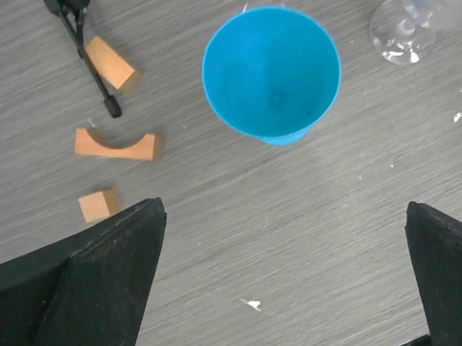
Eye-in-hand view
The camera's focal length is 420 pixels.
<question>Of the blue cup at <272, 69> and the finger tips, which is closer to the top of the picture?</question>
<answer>the blue cup at <272, 69></answer>
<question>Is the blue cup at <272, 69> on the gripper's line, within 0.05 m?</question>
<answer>nope</answer>
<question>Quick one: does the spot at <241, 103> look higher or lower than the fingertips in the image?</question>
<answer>higher</answer>
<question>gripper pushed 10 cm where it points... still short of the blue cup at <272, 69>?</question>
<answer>yep</answer>
